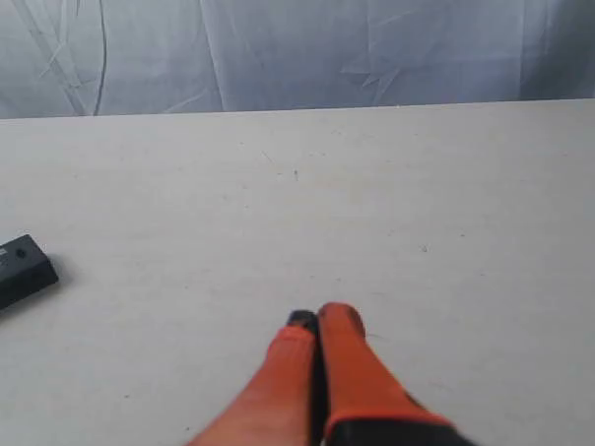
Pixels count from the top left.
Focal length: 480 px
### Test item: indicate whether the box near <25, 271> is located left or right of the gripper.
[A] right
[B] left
[B]

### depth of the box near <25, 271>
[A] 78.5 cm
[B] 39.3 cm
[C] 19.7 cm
[B]

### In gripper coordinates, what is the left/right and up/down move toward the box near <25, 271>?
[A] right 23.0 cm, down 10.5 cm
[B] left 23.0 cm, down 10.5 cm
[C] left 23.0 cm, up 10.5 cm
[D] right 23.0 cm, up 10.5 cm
[B]

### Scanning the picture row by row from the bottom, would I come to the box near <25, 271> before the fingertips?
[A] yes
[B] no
[B]

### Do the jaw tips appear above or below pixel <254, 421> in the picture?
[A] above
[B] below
[A]

